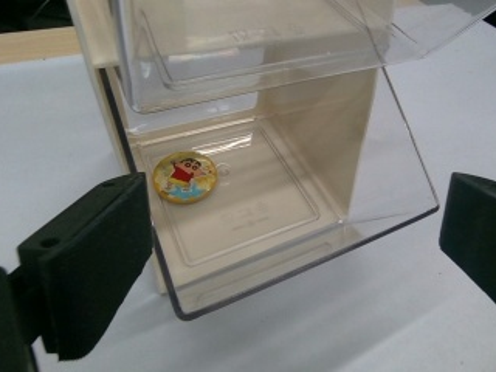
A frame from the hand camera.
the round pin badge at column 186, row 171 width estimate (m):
0.044
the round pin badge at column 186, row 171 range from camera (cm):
24.1
